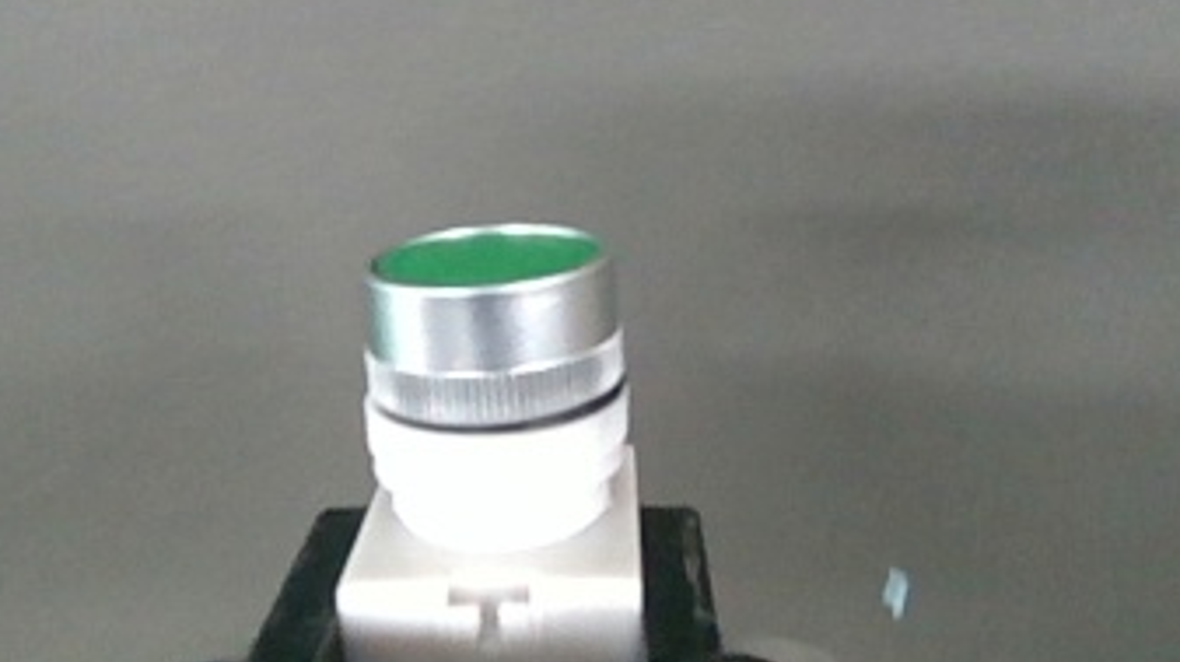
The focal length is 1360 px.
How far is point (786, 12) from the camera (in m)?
0.254
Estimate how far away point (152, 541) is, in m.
0.273
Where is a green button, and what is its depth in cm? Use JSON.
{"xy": [495, 257], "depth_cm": 15.4}
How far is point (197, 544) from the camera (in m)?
0.273
